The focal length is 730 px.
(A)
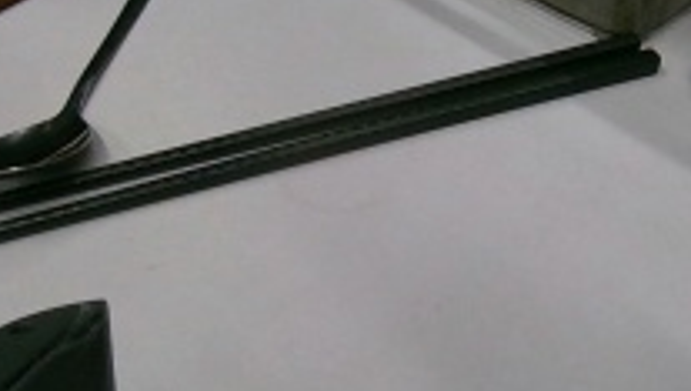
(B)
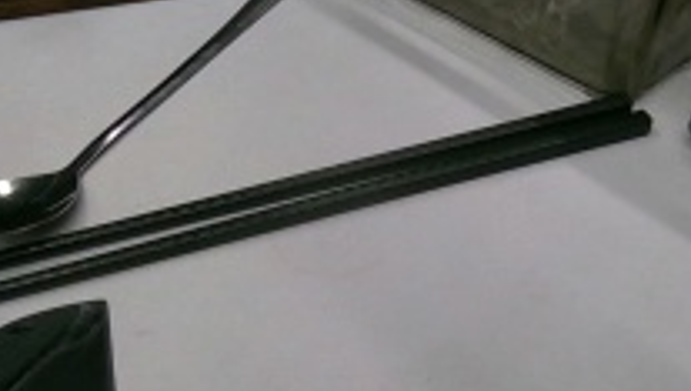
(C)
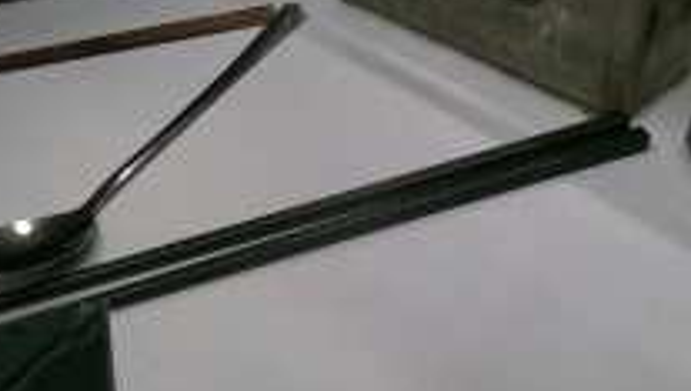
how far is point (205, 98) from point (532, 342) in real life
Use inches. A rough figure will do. 6 inches
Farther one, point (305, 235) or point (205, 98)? point (205, 98)
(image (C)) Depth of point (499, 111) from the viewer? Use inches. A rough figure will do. 10 inches
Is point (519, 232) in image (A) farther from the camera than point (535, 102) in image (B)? no
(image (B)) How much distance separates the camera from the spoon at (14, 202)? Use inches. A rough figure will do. 8 inches
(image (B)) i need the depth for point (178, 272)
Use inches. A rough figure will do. 8 inches
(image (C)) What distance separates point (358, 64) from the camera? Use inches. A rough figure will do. 11 inches
